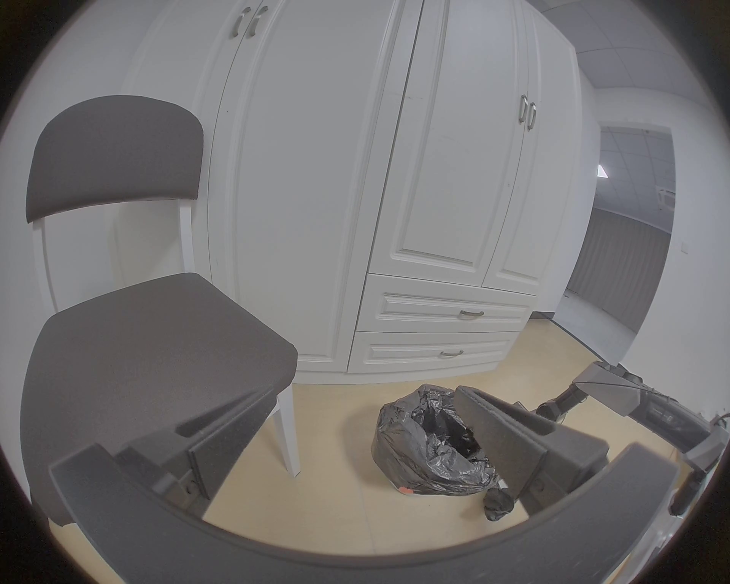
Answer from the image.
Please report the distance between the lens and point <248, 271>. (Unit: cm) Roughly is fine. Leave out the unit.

44

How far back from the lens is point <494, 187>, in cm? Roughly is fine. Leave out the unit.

46

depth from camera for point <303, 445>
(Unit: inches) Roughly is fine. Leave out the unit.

18

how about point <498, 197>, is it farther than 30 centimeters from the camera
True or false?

True

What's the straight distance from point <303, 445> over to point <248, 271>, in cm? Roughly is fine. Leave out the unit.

50

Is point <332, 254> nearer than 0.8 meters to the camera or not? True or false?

True

